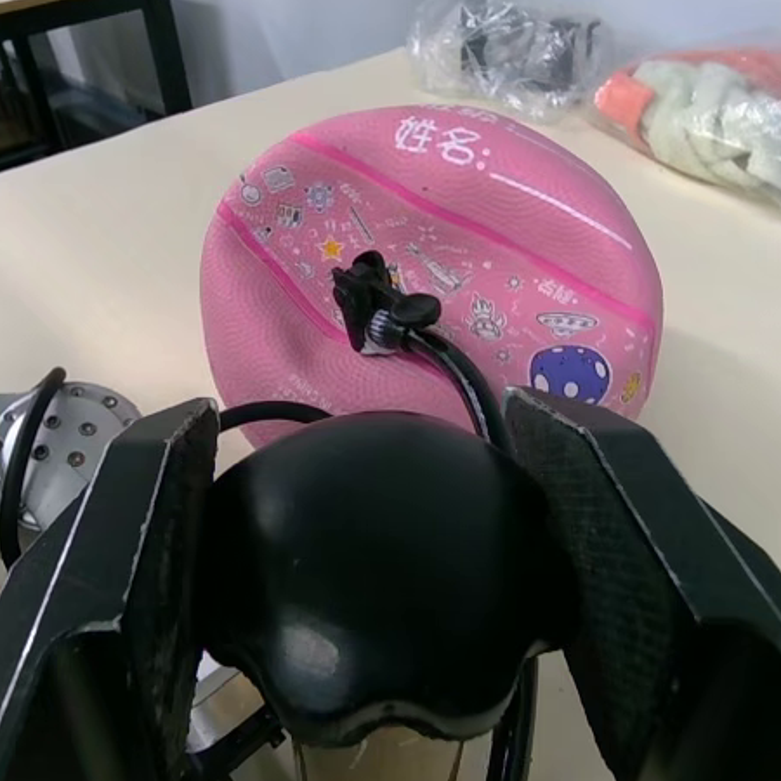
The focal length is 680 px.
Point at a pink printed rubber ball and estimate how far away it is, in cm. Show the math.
Pixel: (488, 219)
Endpoints: (202, 267), (655, 267)
Span in pixels = 655 - 202 = 453 px
True span ≈ 15.3 cm
Distance from the camera = focal length × true span / span in pixels = 680 × 15.3 / 453 = 23.0 cm
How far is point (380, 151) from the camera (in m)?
0.242
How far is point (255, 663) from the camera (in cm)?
6.9
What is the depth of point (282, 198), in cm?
25.2
